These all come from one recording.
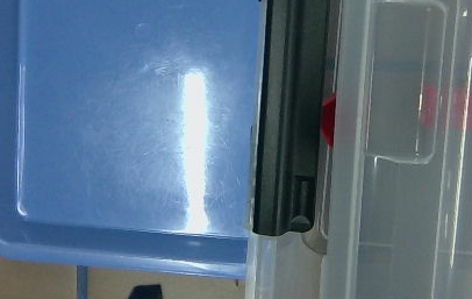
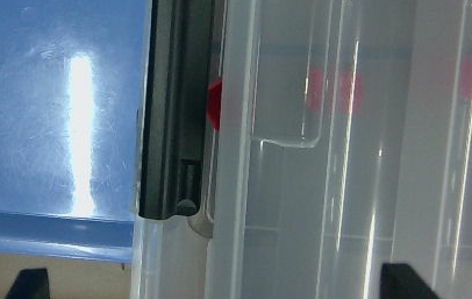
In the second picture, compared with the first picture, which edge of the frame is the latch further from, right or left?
right

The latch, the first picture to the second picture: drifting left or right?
left

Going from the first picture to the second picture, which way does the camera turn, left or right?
right

